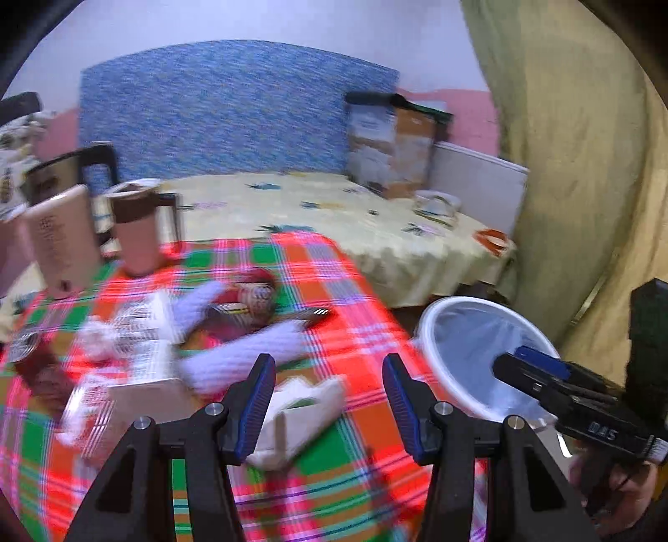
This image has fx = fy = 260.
- What's the z-distance of the round tin located at 255,296 from the camera?
- 25.0 cm
- What's the z-distance of the crumpled white paper packet located at 305,413 from the camera?
- 15.3 cm
- What's the z-distance of the white foam sleeve located at 246,350 from the camera?
- 20.1 cm
- What's the z-distance of the plaid-covered desk located at 351,334 from the camera?
- 28.1 cm
- What's the z-distance of the spot at pixel 547,218 from the camera?
- 72.5 cm
